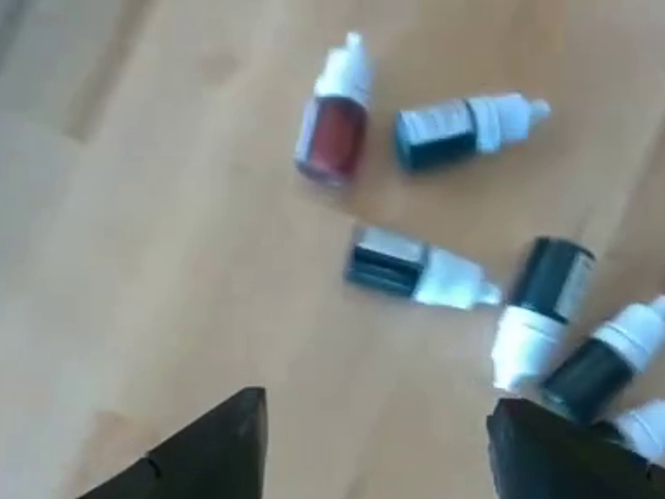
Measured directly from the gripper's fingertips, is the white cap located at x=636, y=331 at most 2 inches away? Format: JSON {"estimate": false}
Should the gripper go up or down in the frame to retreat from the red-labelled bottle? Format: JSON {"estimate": "down"}
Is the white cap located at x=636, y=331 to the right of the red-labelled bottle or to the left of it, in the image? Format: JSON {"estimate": "right"}
